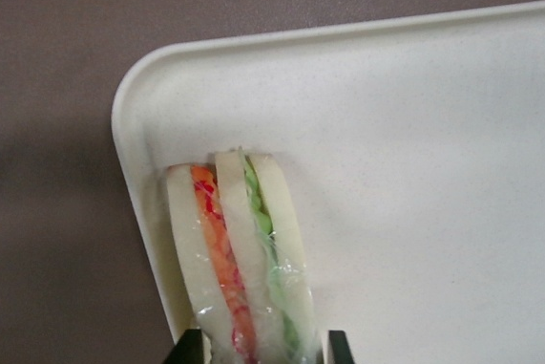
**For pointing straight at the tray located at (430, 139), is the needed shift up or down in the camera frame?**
Up

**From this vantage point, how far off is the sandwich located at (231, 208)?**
5.8 inches

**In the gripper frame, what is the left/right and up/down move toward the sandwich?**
Left by 0.5 inches, up by 2.4 inches

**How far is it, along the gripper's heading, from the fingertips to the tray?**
1.7 inches

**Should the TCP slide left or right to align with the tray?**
Right

